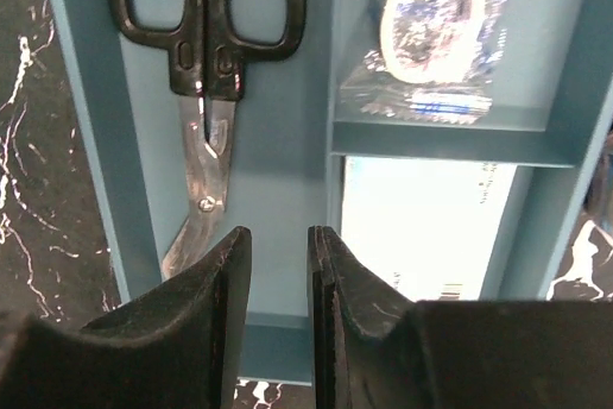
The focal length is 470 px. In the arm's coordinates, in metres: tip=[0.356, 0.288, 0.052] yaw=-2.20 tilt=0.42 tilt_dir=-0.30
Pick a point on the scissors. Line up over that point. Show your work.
Scissors: pixel (209, 55)
Spot straight below the gripper: (293, 183)
Gap right in the image ≈ -0.026 m
Gap up in the image ≈ 0.049 m
Image right, in the arm's axes = (cos(yaw), sin(yaw)) = (cos(-2.20), sin(-2.20)) = (-0.589, -0.808)
Image up, in the arm's axes = (-sin(yaw), cos(yaw)) = (0.808, -0.589)
Move = gap right · image right + gap up · image up = -0.026 · (-0.589, -0.808) + 0.049 · (0.808, -0.589) = (0.055, -0.008) m
Target = tip + move = (0.356, 0.288) + (0.055, -0.008) = (0.411, 0.280) m
Distance to move = √(0.055² + (-0.008)²) = 0.056 m
Lined up already (within 0.02 m)? 0.056 ≥ 0.02, so no
